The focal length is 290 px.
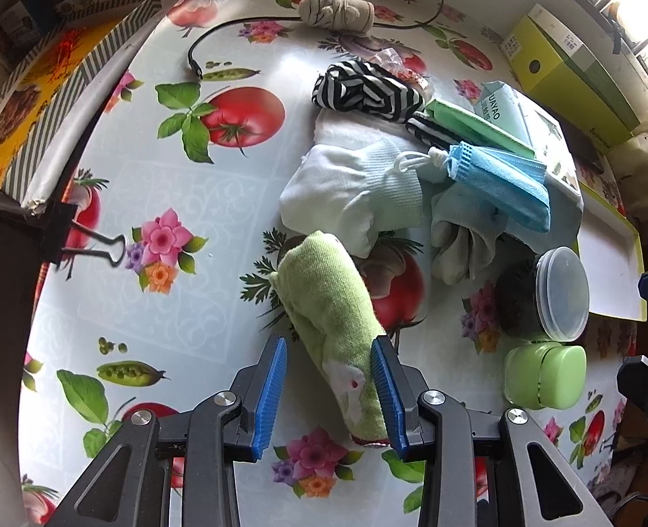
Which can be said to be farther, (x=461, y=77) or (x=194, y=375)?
(x=461, y=77)

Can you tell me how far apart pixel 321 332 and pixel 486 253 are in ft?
0.393

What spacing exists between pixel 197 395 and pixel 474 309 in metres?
0.207

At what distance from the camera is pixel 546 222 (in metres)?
0.144

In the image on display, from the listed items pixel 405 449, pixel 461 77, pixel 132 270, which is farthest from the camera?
pixel 461 77

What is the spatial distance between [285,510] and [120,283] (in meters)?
0.195

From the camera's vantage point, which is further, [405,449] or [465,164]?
[465,164]

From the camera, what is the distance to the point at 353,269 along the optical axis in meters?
0.133

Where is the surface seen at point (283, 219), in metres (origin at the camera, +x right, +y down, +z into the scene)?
(-0.025, -0.027, 0.173)

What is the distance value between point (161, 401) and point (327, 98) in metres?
0.236

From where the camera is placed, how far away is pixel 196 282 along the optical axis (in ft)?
0.556

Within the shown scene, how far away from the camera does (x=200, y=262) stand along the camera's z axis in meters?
0.172

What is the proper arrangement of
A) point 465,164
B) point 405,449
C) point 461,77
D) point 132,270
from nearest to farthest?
point 405,449 → point 465,164 → point 132,270 → point 461,77

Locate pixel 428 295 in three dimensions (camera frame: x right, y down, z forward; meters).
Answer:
(0.074, 0.023, 0.193)

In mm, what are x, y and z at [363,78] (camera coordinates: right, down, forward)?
(28, -134, 175)

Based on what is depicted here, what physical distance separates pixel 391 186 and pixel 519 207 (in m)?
0.082

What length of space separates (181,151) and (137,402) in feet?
0.597

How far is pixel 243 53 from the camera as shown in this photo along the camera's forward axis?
21.5cm

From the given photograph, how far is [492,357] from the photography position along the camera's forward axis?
0.192 m

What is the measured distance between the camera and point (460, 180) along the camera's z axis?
14.0cm

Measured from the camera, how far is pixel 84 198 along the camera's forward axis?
0.164 meters

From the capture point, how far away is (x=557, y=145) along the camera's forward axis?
0.178 m

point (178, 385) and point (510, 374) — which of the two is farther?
point (510, 374)
